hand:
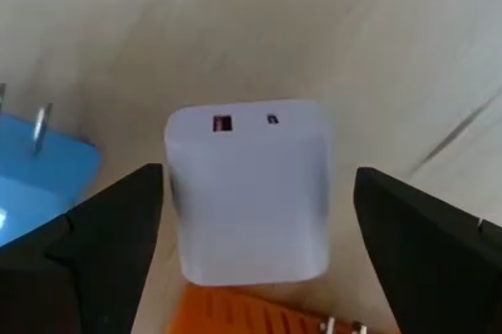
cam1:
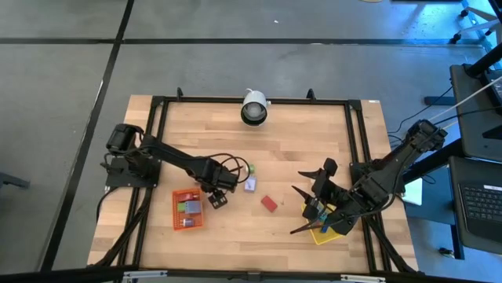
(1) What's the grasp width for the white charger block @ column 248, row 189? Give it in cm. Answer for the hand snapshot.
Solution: around 3.9cm
